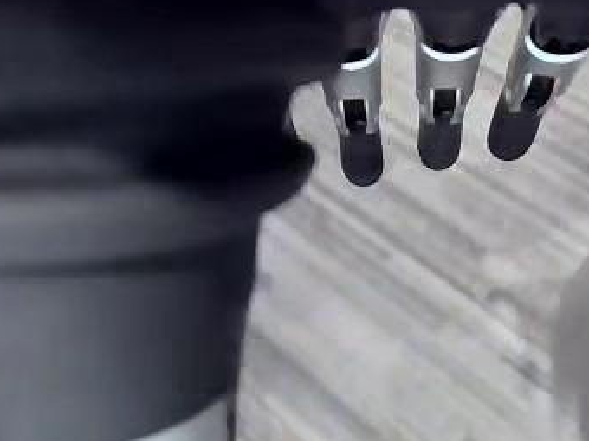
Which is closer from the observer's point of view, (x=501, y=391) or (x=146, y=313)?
(x=146, y=313)

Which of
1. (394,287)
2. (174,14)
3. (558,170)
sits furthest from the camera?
(394,287)

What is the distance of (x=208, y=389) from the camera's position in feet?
0.212

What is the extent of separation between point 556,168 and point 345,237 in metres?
0.269

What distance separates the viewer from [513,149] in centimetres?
17.5

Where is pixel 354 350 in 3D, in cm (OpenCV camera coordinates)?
(7.6, 16.5, 64.8)

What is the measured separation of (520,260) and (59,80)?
1.858ft

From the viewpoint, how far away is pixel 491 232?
56.5cm

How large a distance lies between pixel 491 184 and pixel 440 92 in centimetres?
45.8

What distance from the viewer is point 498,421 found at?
1.754ft

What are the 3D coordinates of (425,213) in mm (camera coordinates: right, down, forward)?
(157, -9, 614)

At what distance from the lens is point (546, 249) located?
0.528 meters

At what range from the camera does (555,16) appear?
0.100m

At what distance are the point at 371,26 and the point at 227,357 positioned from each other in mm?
55

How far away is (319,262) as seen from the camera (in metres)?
0.693

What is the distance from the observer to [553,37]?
0.375 feet

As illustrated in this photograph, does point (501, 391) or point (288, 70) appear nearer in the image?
point (288, 70)

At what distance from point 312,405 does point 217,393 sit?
0.648 metres

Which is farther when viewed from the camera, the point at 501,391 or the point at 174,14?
the point at 501,391

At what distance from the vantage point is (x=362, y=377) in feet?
2.085

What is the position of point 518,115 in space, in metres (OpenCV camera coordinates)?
(0.069, -0.033, 0.157)

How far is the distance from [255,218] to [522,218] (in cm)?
55.0

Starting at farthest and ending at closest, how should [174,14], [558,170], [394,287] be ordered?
[394,287]
[558,170]
[174,14]
